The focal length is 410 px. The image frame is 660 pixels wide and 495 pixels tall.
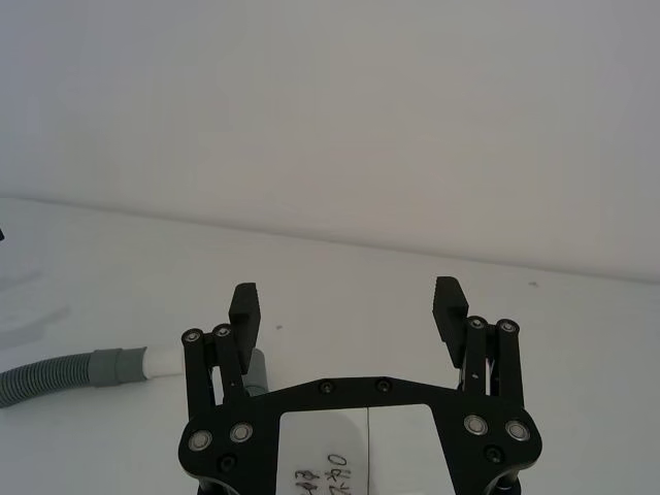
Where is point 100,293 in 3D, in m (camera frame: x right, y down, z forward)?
(-0.237, 0.048, 0.412)

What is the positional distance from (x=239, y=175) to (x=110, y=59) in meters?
0.19

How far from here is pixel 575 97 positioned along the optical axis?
1.189ft

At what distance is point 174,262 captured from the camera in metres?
0.47

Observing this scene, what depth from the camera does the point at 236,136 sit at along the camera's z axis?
0.47 meters

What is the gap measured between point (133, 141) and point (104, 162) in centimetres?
6.2

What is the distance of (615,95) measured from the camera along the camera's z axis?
1.159 feet

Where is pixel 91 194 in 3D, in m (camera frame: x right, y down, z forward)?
(-0.343, -0.075, 0.573)

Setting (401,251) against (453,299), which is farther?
(401,251)

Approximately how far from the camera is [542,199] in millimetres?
417

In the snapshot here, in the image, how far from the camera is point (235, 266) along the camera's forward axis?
463 mm

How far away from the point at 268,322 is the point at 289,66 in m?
0.26

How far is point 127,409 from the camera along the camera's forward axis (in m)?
0.30

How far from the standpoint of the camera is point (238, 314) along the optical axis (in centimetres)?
15.6

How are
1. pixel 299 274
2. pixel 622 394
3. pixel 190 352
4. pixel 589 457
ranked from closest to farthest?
pixel 190 352
pixel 589 457
pixel 622 394
pixel 299 274

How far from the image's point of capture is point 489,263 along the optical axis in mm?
472

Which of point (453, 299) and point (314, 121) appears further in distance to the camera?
point (314, 121)

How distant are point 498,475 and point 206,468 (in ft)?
0.23

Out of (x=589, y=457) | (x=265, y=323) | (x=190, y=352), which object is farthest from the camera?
(x=265, y=323)

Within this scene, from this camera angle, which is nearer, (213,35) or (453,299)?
(453,299)

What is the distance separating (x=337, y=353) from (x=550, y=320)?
0.21m

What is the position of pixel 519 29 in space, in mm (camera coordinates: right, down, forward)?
(163, -189, 349)

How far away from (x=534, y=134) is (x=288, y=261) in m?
0.29
